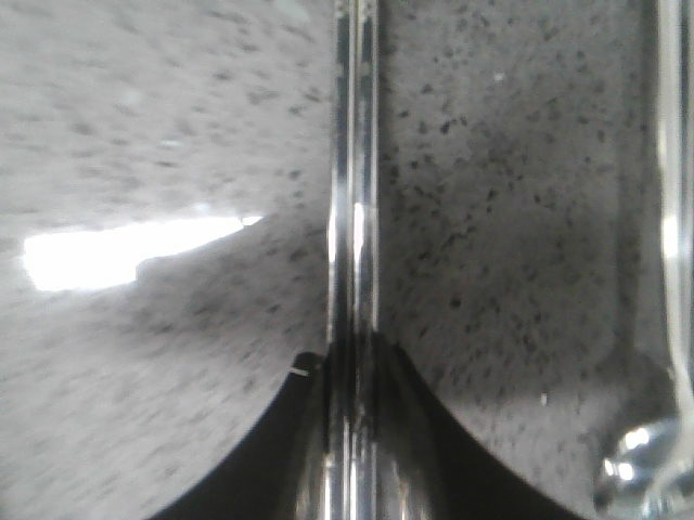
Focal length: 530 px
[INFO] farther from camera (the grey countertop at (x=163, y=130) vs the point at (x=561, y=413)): The point at (x=561, y=413)
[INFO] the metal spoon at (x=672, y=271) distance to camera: 5.0 inches
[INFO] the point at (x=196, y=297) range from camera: 4.9 inches
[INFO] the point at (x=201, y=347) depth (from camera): 5.1 inches
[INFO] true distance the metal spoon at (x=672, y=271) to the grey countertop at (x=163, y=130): 4.7 inches
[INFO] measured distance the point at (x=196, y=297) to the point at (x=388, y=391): 2.1 inches
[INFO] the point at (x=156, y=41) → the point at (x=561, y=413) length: 5.1 inches
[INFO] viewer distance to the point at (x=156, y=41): 4.3 inches
